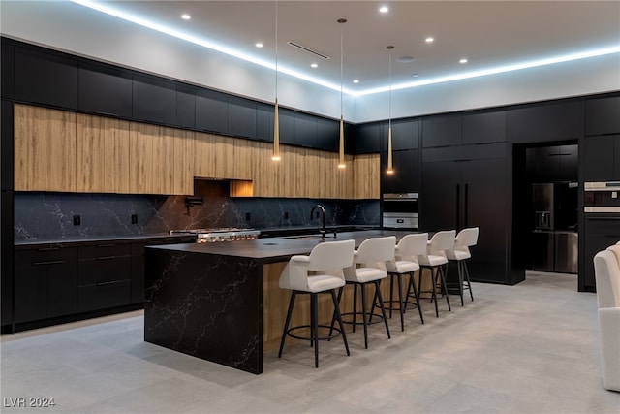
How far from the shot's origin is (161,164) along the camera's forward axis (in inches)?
234

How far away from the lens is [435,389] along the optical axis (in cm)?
312

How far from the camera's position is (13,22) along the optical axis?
14.7 feet

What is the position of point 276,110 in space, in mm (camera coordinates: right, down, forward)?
(-320, -928, 4480)

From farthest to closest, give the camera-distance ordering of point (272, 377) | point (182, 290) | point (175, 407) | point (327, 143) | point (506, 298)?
point (327, 143)
point (506, 298)
point (182, 290)
point (272, 377)
point (175, 407)

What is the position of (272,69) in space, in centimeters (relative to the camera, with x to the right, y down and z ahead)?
(-59, -216, 734)

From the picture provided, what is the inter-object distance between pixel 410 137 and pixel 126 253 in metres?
5.32

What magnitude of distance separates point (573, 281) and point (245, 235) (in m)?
5.39

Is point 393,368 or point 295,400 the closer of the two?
point 295,400

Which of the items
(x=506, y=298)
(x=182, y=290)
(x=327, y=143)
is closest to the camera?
(x=182, y=290)

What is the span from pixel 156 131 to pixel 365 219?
4897mm

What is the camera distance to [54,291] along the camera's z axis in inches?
186

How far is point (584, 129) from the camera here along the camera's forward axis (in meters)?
6.76

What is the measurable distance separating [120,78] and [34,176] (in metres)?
1.52

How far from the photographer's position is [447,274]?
6379mm

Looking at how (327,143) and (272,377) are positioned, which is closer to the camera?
(272,377)

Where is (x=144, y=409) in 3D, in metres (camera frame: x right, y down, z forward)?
(-0.99, 1.21, 2.79)

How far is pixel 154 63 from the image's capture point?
5727 millimetres

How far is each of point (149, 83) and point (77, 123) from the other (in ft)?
3.50

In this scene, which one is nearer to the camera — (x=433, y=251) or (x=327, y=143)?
(x=433, y=251)

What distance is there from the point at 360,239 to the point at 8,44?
3.97 meters

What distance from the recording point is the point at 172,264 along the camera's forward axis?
4.00 m

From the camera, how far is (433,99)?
815cm
